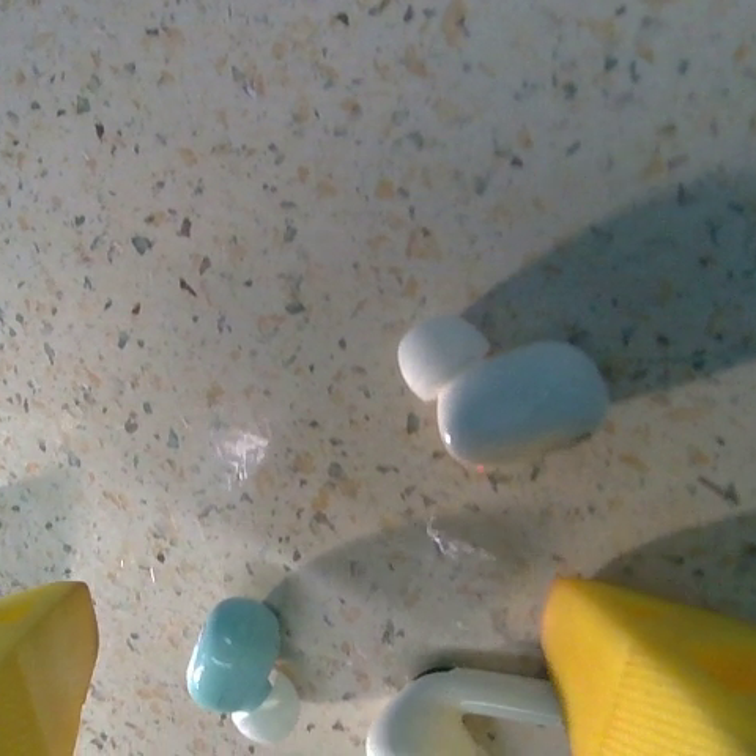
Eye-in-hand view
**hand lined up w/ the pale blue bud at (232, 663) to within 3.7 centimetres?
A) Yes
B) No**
A

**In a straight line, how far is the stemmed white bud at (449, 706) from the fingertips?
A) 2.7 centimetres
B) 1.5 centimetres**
A

